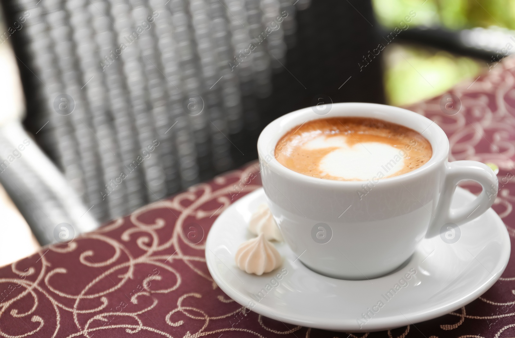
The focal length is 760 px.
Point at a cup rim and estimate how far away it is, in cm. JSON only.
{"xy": [351, 111], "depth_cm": 42.2}
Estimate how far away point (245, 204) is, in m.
0.433
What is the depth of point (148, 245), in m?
0.431
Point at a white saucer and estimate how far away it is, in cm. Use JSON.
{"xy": [356, 298], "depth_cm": 36.2}
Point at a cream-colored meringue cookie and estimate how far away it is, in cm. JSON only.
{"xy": [257, 256], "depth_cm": 38.1}
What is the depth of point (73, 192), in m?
0.594
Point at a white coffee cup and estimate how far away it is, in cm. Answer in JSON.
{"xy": [375, 212], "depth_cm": 35.6}
